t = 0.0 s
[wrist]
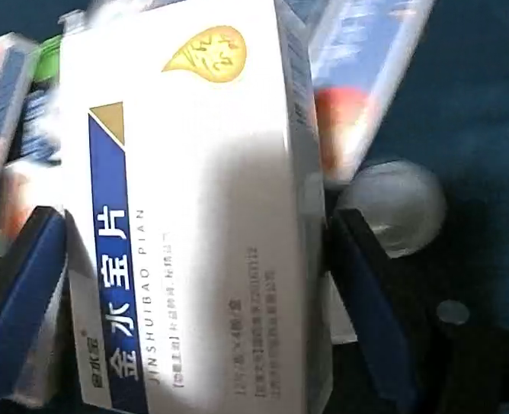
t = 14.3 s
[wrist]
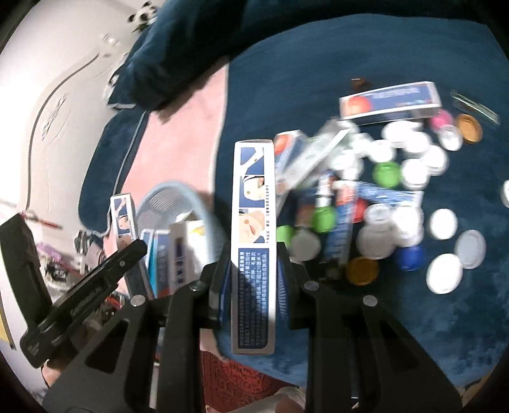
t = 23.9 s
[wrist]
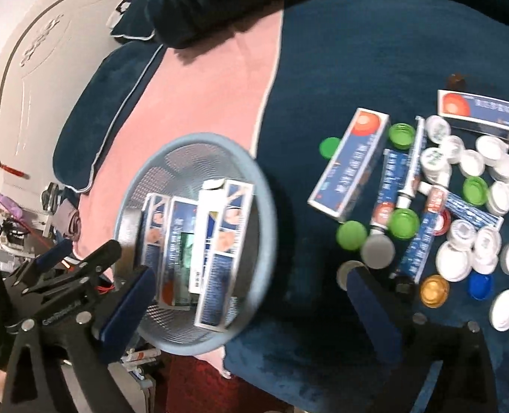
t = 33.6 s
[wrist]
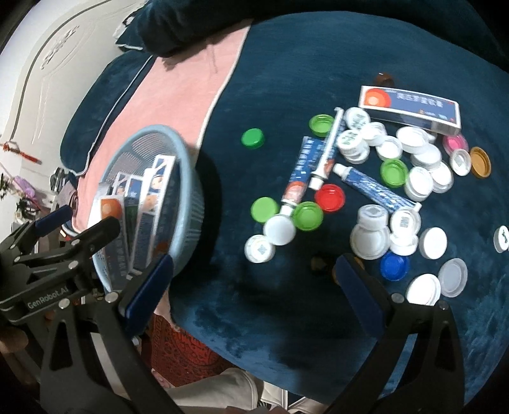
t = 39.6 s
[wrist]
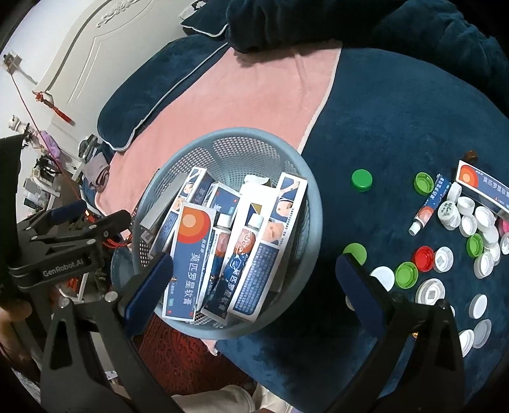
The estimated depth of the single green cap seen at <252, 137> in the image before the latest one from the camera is 0.248 m.
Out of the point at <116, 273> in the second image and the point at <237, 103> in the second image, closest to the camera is the point at <116, 273> in the second image.
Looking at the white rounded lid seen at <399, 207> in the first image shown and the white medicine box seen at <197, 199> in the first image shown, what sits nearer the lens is the white medicine box.
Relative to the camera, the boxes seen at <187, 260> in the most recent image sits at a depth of 0.176 m.
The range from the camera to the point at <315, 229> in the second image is 0.208 m.
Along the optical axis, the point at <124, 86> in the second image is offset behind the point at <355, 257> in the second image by 0.183 m.
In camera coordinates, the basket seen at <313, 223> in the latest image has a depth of 0.160 m.
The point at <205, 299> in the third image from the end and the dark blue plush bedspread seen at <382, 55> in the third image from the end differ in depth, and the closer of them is the point at <205, 299> in the third image from the end.
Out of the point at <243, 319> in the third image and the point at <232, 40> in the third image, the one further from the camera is the point at <232, 40> in the third image.
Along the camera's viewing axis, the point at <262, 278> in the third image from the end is 0.174 m out.
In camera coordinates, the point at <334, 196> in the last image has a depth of 0.237 m.
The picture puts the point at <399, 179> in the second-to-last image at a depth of 0.158 m.
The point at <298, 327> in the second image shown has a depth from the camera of 0.065 m.
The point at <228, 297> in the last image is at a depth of 0.159 m.
